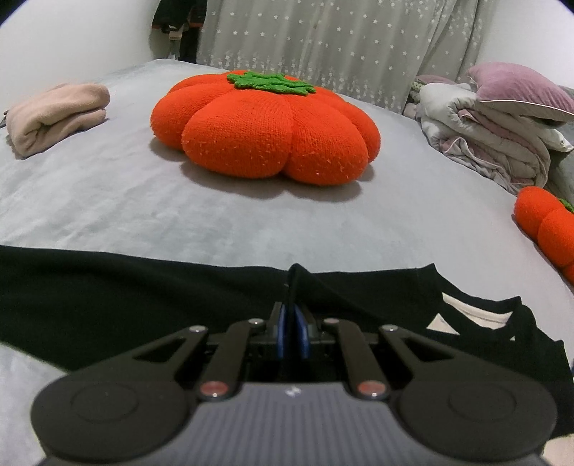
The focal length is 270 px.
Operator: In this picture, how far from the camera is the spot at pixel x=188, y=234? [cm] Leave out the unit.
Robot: 24.0
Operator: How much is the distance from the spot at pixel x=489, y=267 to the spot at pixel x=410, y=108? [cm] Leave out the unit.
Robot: 201.6
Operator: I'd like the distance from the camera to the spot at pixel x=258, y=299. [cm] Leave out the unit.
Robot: 19.8
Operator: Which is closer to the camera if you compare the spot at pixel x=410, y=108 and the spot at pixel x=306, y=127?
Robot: spot at pixel x=306, y=127
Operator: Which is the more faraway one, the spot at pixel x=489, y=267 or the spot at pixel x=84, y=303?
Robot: spot at pixel x=489, y=267
